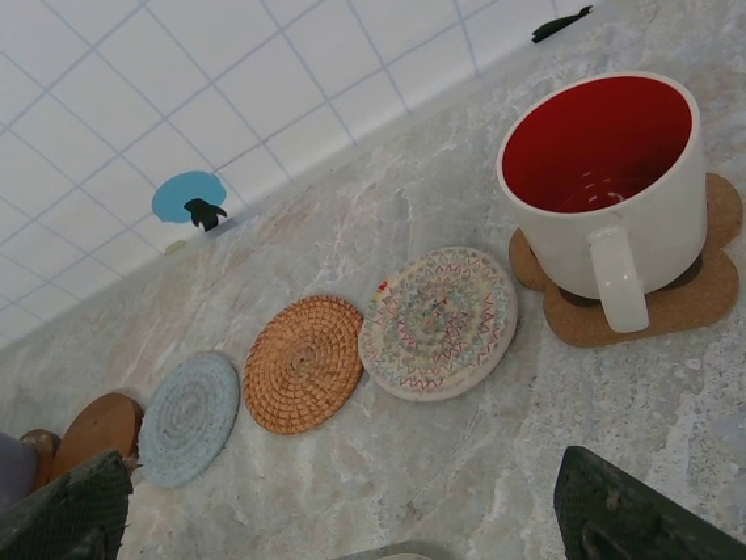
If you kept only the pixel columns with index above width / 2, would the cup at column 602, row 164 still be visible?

yes

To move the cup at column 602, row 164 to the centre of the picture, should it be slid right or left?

left

